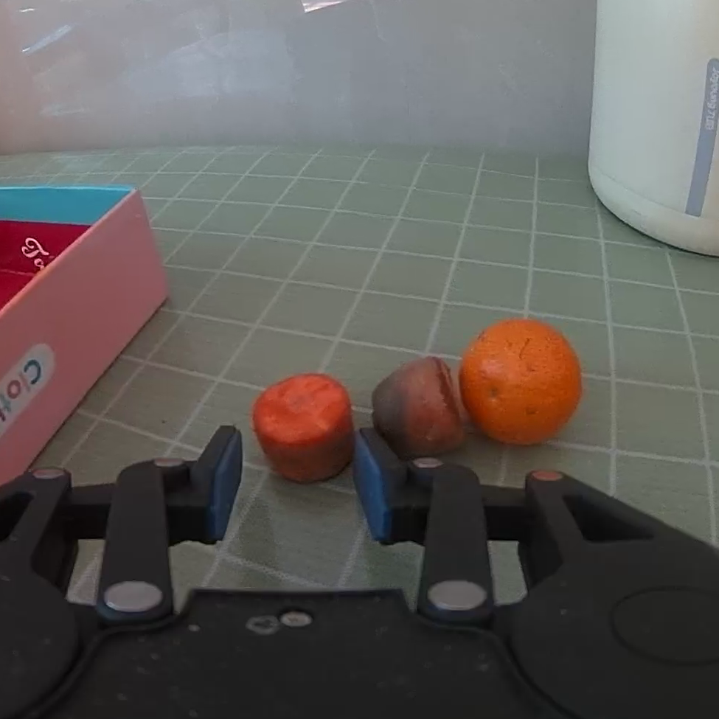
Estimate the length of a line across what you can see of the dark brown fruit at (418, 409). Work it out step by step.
True size ≈ 2.6 cm
Edges: (373, 420), (457, 400)
Apparent size = √((457 - 373)² + (420 - 400)²) = 86 px
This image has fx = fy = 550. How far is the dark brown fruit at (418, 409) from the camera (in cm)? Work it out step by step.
Depth = focal length · true size / apparent size = 550 · 2.6 / 86 = 16.6 cm
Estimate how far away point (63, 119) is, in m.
0.525
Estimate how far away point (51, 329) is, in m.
0.189
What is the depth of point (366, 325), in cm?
22.9
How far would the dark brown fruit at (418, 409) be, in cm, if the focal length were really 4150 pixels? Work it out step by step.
Depth = focal length · true size / apparent size = 4150 · 2.6 / 86 = 125.5 cm
